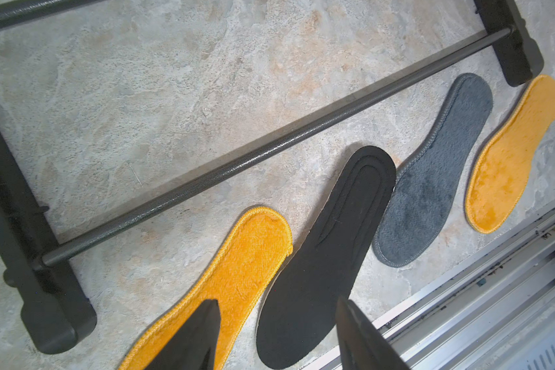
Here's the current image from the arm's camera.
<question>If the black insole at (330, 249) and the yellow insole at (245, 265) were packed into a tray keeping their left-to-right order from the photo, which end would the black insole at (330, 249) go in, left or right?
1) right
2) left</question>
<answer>1</answer>
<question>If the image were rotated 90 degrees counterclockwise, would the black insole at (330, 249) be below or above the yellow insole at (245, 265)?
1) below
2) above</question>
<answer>2</answer>
